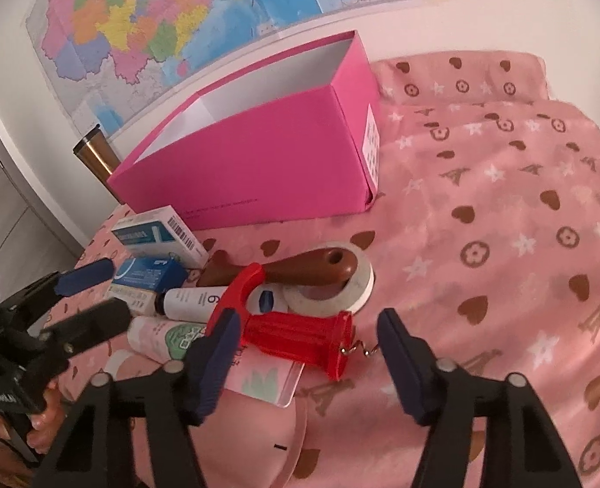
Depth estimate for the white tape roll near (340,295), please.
15.3cm
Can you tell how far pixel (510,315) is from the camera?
10.5cm
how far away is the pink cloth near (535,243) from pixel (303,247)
17.1cm
